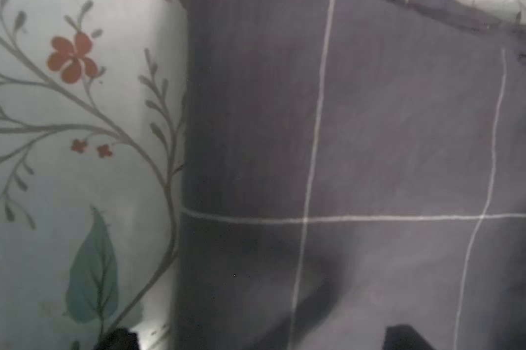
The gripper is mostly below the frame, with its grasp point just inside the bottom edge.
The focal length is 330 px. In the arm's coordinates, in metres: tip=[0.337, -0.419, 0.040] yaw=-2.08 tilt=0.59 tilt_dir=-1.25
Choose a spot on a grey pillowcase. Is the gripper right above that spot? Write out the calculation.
Grey pillowcase: pixel (397, 134)
Going straight down, the gripper lands at: (233, 310)
Offset right in the image ≈ 0.058 m
Offset up in the image ≈ 0.056 m
Image right, in the arm's axes = (cos(yaw), sin(yaw)) = (cos(-2.08), sin(-2.08)) = (-0.487, -0.873)
Image up, in the arm's axes = (-sin(yaw), cos(yaw)) = (0.873, -0.487)
Move = offset right * image right + offset up * image up = 0.058 * (-0.487, -0.873) + 0.056 * (0.873, -0.487) = (0.021, -0.078) m
Goal = tip + move = (0.337, -0.419) + (0.021, -0.078) = (0.358, -0.497) m
Length of the move = sqrt(0.021^2 + (-0.078)^2) = 0.081 m
Lined up (within 0.02 m)? 0.081 >= 0.02, so no
